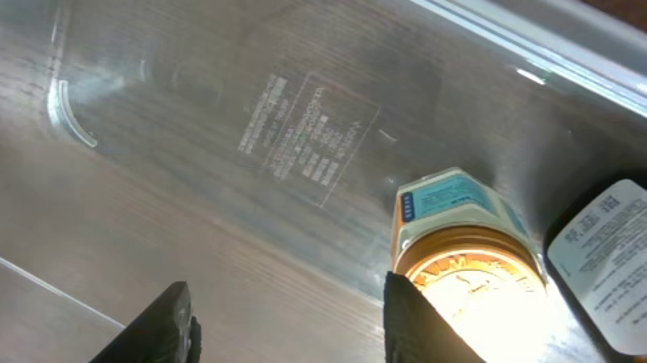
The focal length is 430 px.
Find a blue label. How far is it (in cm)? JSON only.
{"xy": [455, 191], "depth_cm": 13.5}
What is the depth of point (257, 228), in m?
0.190
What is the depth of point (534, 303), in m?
0.108
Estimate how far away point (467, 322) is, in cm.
11.1
